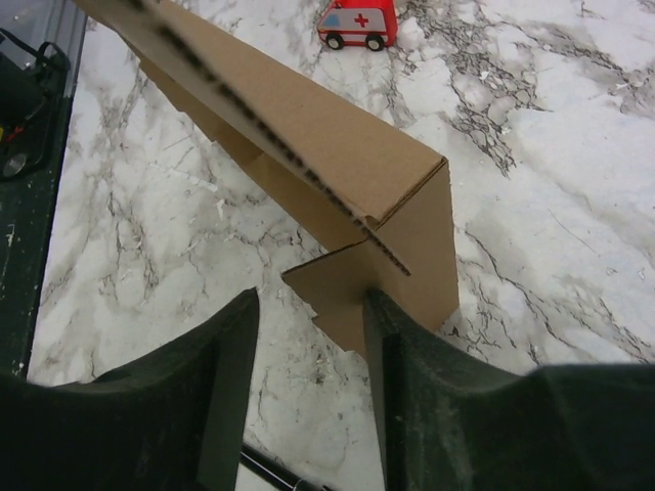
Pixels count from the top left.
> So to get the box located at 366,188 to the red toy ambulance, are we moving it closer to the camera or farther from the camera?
farther
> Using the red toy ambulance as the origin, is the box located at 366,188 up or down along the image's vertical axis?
down
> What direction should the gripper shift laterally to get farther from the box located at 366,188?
left
